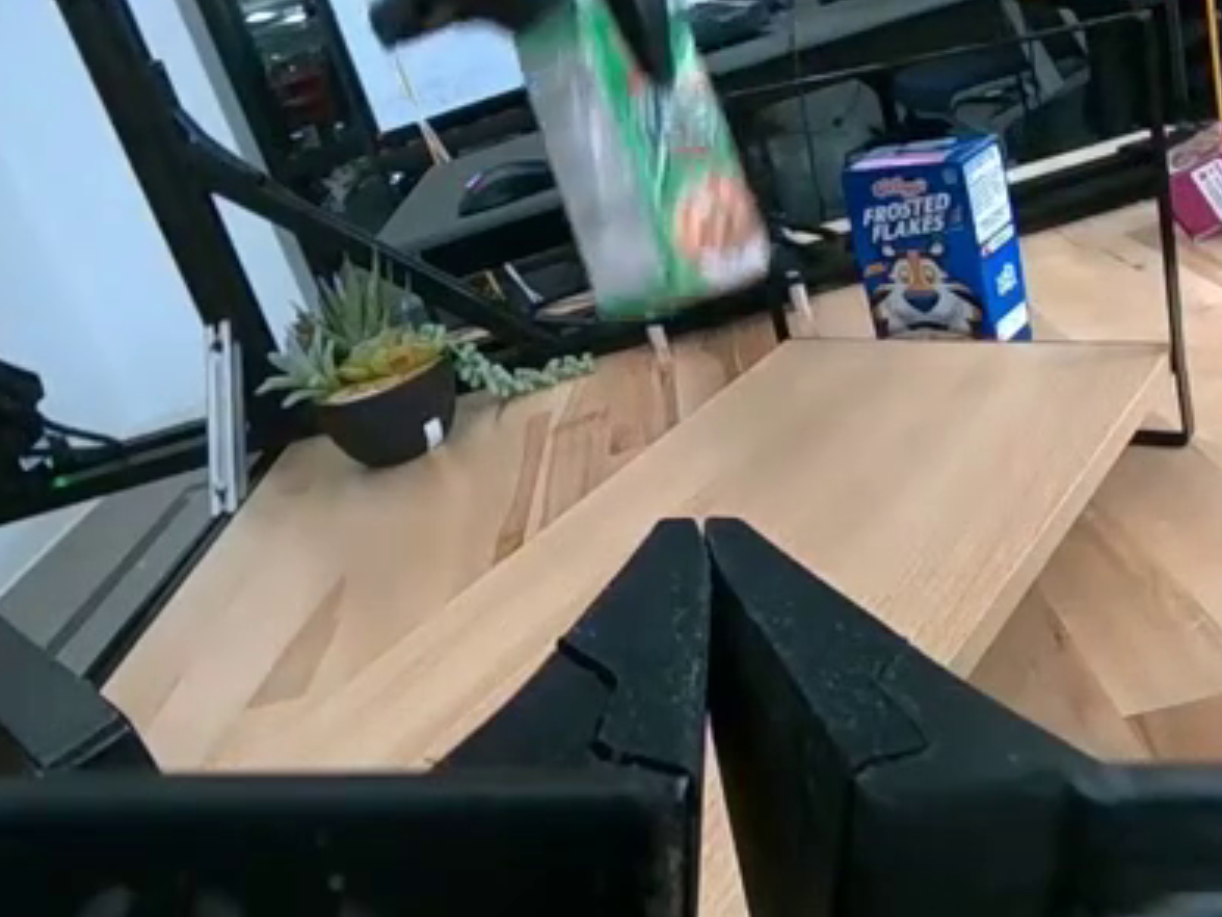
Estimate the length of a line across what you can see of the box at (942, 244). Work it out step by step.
Real size ≈ 8.0 cm
Edge pixels: (859, 259), (1013, 233)
Size in pixels = √((1013 − 859)² + (259 − 233)²) = 156 px
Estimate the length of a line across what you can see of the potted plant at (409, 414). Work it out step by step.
Real size ≈ 9.9 cm
Edge pixels: (388, 467), (444, 332)
Size in pixels = √((444 − 388)² + (467 − 332)²) = 146 px
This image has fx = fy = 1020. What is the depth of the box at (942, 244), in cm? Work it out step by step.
Depth = focal length × real size ÷ size in pixels = 1020 × 8.0 ÷ 156 = 52.3 cm
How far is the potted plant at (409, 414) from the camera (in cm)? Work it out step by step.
Depth = focal length × real size ÷ size in pixels = 1020 × 9.9 ÷ 146 = 69.2 cm
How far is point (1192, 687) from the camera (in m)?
0.32
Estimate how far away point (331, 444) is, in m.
0.77
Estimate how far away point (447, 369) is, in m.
0.70
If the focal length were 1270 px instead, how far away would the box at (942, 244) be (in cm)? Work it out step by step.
Depth = focal length × real size ÷ size in pixels = 1270 × 8.0 ÷ 156 = 65.1 cm
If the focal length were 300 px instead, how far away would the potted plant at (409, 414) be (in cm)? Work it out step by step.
Depth = focal length × real size ÷ size in pixels = 300 × 9.9 ÷ 146 = 20.3 cm
